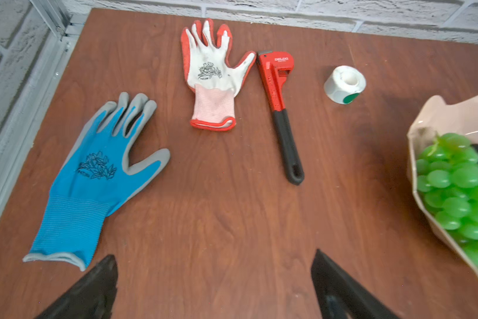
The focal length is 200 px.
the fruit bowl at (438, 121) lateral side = right
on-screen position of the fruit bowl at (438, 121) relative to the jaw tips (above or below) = above
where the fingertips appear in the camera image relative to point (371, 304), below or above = above
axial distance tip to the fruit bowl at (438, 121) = 21.4 centimetres
